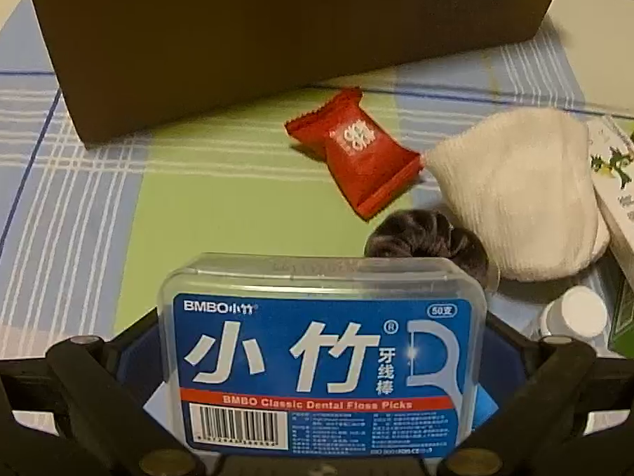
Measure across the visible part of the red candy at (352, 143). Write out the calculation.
Real size ≈ 6.5 cm
Endpoints: (321, 106), (398, 197)
Apparent size = √((398 − 321)² + (197 − 106)²) = 119 px
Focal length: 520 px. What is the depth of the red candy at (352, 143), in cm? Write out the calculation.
Distance = focal length × real size / apparent size = 520 × 6.5 / 119 = 28.4 cm
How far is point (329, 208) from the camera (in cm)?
27.8
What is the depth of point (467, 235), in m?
0.230
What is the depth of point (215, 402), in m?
0.119
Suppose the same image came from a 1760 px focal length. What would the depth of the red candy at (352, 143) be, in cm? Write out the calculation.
Distance = focal length × real size / apparent size = 1760 × 6.5 / 119 = 96.1 cm
